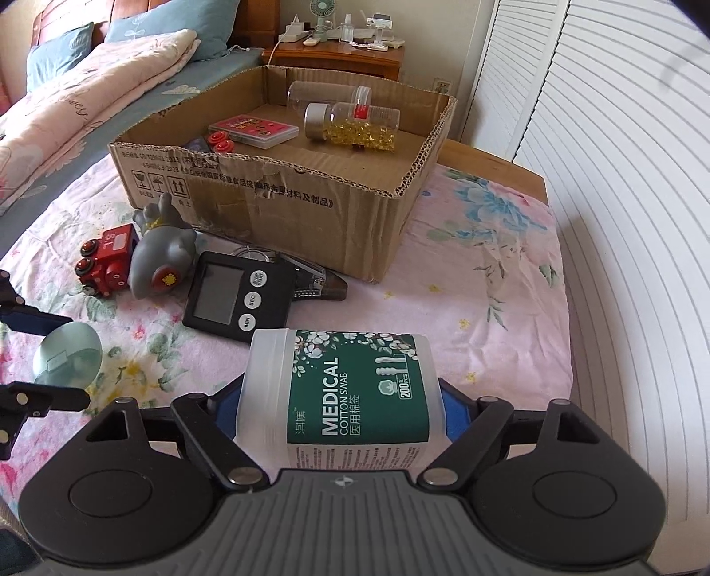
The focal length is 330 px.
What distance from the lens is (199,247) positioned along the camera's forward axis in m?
0.24

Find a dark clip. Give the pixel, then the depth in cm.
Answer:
[320,284], 21.5 cm

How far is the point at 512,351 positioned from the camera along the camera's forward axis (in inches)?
7.87

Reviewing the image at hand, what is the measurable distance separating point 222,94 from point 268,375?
0.34 m

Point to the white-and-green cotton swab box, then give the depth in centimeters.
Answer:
(355, 399), 11.5 centimeters

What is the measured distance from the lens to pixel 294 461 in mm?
103

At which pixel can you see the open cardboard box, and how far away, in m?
[289,200], 0.190 m

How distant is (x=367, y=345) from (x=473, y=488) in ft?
0.28

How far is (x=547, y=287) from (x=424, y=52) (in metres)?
1.37

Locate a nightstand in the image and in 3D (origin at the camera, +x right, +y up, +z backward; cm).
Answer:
(337, 49), at (-1.6, 86.8, -87.8)

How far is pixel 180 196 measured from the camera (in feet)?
0.74

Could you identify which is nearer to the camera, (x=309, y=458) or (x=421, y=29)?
(x=309, y=458)

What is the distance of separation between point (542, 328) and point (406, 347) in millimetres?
143

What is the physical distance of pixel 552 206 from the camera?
0.47 meters

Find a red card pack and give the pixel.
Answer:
(253, 129)

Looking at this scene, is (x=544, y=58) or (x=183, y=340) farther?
(x=544, y=58)

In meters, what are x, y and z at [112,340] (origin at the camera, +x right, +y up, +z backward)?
(-0.161, -0.025, -0.190)

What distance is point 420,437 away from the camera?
0.357 feet

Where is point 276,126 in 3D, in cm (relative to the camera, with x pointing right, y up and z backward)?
(-7.0, 18.7, -30.8)

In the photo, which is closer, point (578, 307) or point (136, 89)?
point (578, 307)

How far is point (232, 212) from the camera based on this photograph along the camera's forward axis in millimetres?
216

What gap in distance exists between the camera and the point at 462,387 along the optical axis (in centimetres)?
18.5

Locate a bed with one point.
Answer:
(67, 89)
